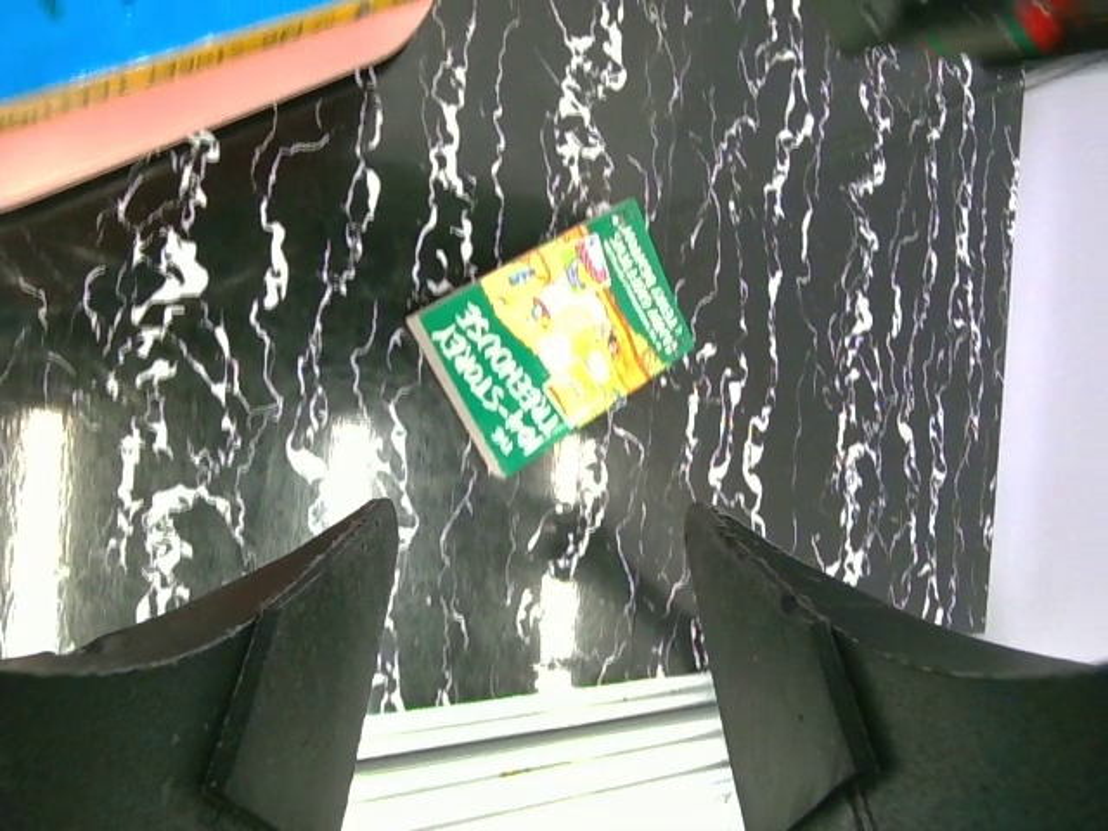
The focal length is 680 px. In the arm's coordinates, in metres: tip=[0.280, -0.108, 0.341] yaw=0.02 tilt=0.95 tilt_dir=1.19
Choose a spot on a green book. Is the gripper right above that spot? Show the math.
Green book: at (560, 333)
Spot straight below the gripper: (312, 439)
Offset right in the image: about 0.169 m
Offset up in the image: about 0.076 m
Image right, in the arm's axes = (cos(yaw), sin(yaw)) = (cos(0.02), sin(0.02)) = (1.000, 0.020)
Image up, in the arm's axes = (-sin(yaw), cos(yaw)) = (-0.020, 1.000)
Move = offset right * image right + offset up * image up = 0.169 * (1.000, 0.020) + 0.076 * (-0.020, 1.000) = (0.167, 0.079) m
New position = tip + move = (0.280, -0.108) + (0.167, 0.079) = (0.447, -0.029) m
Length of the move = sqrt(0.167^2 + 0.079^2) = 0.185 m
Lined up (within 0.02 m)? 0.185 >= 0.02, so no
